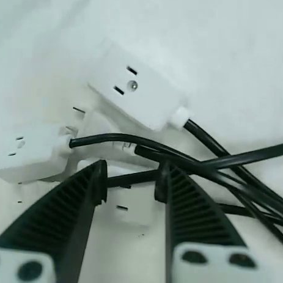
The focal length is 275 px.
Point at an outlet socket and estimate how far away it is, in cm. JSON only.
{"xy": [136, 93], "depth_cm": 13.6}
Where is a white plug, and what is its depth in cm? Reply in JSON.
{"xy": [130, 211], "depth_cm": 14.1}
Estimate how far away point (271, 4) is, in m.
0.13
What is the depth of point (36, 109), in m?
0.19
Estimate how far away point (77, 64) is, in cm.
17.3
